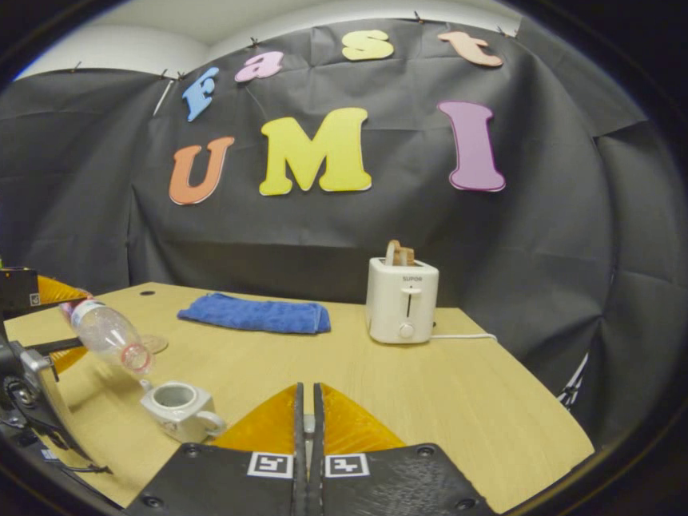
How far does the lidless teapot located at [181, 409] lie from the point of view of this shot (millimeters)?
approx. 144mm

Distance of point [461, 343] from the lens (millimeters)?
approx. 447mm

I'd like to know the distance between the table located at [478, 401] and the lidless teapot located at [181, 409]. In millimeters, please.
approx. 340mm

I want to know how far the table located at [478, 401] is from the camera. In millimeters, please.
approx. 252mm

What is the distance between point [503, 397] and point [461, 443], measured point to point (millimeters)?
approx. 122mm

